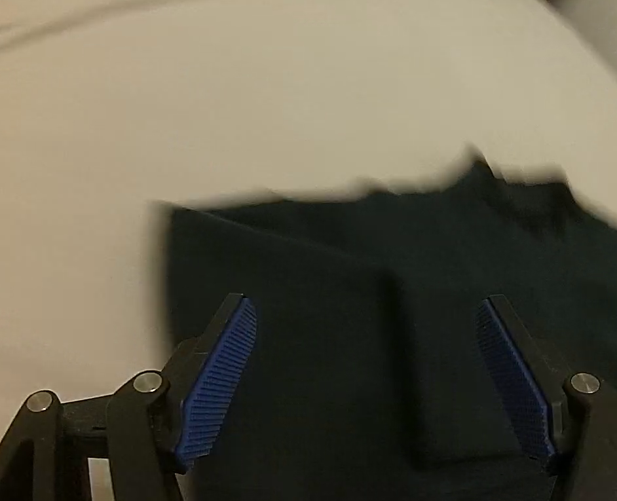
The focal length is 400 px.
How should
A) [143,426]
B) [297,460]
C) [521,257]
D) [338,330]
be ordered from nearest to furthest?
[143,426] < [297,460] < [338,330] < [521,257]

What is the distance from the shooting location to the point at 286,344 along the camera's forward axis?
0.475 ft

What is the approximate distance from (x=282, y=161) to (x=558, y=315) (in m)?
0.168

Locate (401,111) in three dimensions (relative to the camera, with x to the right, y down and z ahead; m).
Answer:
(0.064, -0.097, 0.264)

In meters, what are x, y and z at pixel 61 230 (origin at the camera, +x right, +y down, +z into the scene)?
(-0.108, -0.005, 0.153)

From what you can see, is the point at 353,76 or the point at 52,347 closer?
the point at 52,347

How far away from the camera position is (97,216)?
161mm

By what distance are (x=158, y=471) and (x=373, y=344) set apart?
4.30 inches

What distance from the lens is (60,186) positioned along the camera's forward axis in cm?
16.3

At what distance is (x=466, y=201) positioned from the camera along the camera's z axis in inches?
8.44

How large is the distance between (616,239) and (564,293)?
9.5 cm

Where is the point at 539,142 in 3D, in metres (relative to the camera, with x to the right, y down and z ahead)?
(0.198, -0.090, 0.300)

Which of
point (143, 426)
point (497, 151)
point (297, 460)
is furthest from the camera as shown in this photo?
point (497, 151)

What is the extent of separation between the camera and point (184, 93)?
8.53 inches

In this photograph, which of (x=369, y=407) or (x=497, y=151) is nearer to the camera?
(x=369, y=407)

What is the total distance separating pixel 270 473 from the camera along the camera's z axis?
0.390ft

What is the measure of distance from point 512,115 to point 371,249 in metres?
0.235

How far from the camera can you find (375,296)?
6.48 inches

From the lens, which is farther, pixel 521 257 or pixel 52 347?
pixel 521 257

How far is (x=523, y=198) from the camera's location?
0.229 metres

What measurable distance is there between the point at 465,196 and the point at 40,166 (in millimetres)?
228

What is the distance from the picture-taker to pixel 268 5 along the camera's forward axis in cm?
30.6

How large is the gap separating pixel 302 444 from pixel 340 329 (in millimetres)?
47
